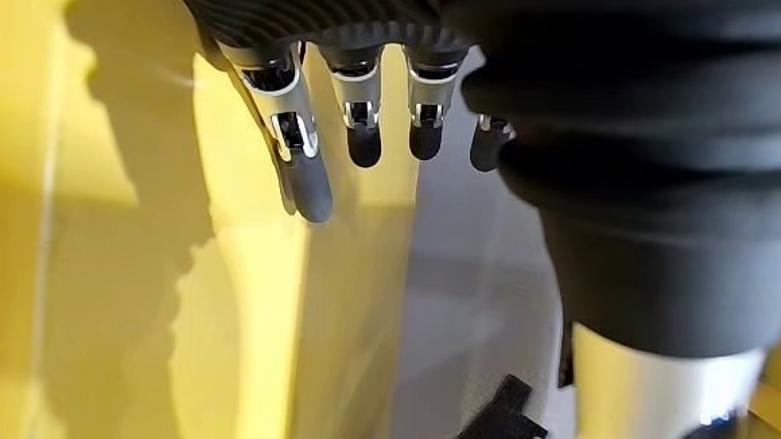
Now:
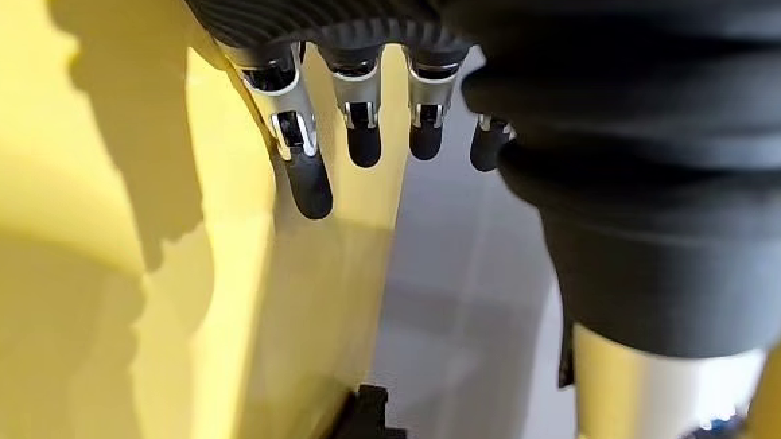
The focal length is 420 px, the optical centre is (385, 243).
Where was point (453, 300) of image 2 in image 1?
[475, 265]
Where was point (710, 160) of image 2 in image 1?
on the gripper
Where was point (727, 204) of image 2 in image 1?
on the gripper
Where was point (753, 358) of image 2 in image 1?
on the gripper
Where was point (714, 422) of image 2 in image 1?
on the gripper
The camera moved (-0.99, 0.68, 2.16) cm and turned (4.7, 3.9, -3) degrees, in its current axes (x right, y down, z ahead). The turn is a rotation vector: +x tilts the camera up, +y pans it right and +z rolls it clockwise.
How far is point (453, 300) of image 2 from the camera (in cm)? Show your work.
Same point in image 1: (475, 265)
Lens distortion: small
With the camera's turn undone = (475, 265) rotated by (-4.7, -3.9, 3) degrees = (444, 303)
Parallax in x = 444 - 453 = -9 px, too small to triangulate
Depth by eye ≈ 61.8 cm
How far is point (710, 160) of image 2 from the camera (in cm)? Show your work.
Same point in image 1: it moves with the camera, so can't triangulate
Depth by eye ≈ 4.8 cm
